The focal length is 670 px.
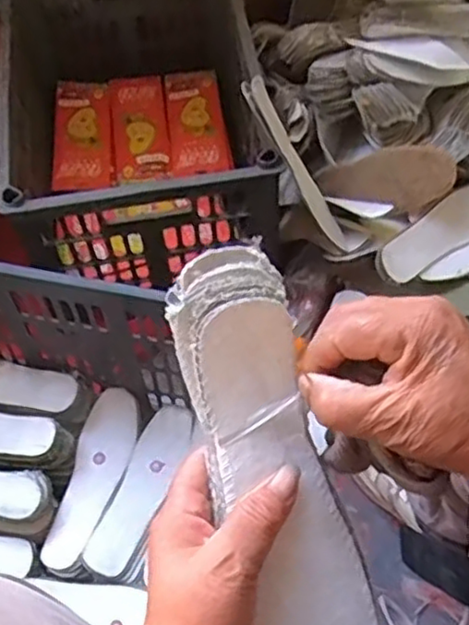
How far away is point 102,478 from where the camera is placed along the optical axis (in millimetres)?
824

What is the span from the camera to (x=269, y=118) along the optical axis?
2.612ft

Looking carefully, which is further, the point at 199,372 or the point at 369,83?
the point at 369,83

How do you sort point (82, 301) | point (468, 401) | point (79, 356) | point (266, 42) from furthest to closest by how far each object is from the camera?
point (266, 42)
point (79, 356)
point (82, 301)
point (468, 401)

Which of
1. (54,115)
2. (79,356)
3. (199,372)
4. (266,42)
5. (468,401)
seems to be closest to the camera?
(468,401)

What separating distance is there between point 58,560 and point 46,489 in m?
0.084

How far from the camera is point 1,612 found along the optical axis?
13.66 inches

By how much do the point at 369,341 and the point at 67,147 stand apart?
93.2cm

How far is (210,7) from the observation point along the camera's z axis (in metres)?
1.197

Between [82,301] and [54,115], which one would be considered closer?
[82,301]

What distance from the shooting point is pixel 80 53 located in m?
1.219

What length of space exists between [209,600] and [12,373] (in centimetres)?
64.1

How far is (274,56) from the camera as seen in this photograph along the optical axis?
1041mm

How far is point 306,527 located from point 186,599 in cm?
7.5

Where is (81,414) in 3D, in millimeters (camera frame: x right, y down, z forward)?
(-200, 134, 868)

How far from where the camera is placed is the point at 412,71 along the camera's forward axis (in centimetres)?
88.5

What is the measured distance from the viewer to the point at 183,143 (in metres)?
1.128

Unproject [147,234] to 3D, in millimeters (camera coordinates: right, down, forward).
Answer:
(-114, -101, 889)

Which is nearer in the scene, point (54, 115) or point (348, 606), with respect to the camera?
point (348, 606)

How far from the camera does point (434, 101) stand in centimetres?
96.3

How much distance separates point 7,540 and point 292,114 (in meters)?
0.668

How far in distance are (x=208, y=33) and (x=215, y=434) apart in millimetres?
1029

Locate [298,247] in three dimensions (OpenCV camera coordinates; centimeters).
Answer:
(8.7, -8.7, 93.5)
